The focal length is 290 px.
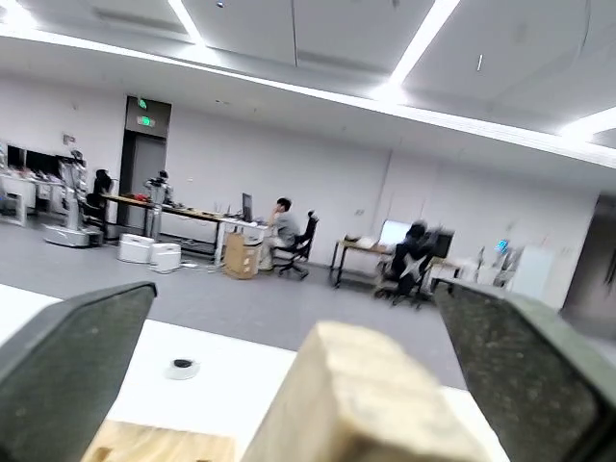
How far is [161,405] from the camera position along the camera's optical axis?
32.1 cm

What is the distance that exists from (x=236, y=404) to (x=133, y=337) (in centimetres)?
30.8

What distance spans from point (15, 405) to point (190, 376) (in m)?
0.37

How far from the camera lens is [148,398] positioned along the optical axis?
0.33 m

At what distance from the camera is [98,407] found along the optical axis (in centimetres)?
6.8

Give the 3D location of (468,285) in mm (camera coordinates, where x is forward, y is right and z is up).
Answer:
(81, 45, -9)

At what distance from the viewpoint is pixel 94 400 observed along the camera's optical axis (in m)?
0.07

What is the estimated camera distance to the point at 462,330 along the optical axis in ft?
0.26

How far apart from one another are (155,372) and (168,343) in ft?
0.22

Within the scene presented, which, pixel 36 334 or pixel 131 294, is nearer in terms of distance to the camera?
pixel 36 334

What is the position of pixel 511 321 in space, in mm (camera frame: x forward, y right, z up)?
(61, 43, -14)

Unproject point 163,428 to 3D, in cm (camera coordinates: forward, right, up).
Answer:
(29.2, -14.1, -17.5)

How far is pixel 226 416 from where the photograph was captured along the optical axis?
329 mm

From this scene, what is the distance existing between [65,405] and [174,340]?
42.9 centimetres

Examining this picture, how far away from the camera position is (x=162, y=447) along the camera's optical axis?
10.68 inches

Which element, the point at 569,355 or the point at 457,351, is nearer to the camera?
the point at 569,355

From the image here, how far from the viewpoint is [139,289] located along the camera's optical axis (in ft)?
0.29

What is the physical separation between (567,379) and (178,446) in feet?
1.07

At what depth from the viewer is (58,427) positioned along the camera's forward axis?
0.175 feet

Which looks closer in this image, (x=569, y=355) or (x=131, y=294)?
(x=569, y=355)
